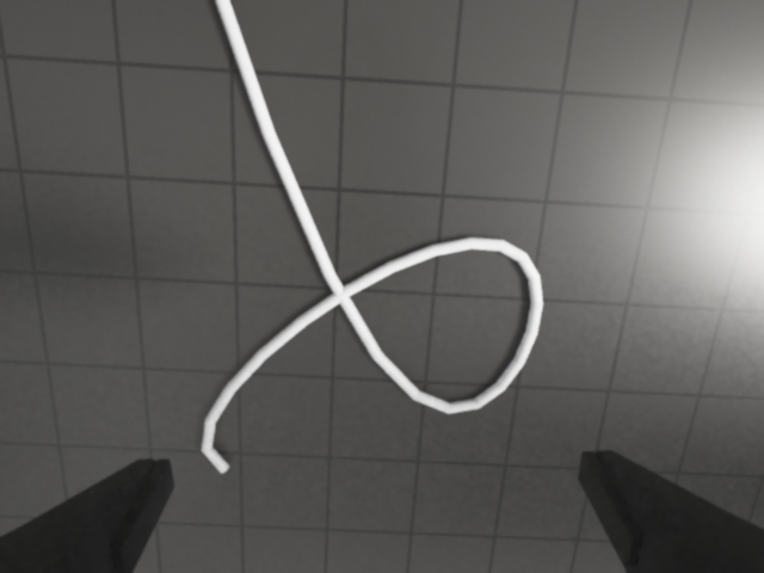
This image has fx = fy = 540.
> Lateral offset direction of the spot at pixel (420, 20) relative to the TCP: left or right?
right
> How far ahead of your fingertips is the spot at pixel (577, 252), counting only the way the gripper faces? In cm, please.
10.3 centimeters
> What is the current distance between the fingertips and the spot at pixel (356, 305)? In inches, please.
4.1 inches
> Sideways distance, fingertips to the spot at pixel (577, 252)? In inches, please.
2.9 inches right
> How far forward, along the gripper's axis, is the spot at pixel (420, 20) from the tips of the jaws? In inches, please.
4.2 inches
